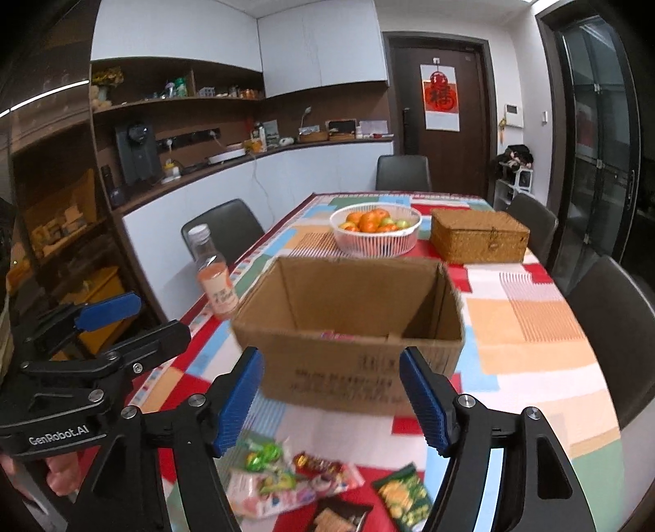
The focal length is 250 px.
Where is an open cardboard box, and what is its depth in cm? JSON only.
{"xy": [352, 327], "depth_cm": 39.7}
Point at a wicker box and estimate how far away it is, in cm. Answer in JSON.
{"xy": [479, 235], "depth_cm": 51.4}
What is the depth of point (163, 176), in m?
1.17
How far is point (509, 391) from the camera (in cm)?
27.2
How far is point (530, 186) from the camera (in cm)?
151.0
